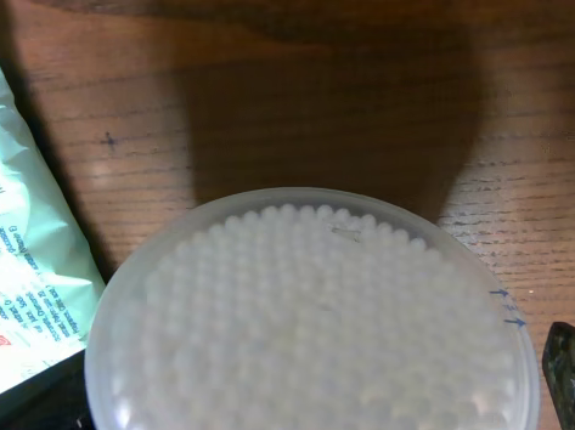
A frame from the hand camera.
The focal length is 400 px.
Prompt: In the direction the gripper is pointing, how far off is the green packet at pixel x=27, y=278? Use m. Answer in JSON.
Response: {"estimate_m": 0.019}

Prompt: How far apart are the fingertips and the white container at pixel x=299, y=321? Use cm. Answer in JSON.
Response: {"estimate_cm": 2.7}

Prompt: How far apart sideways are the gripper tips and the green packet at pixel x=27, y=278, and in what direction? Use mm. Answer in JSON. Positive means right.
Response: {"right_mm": -86}

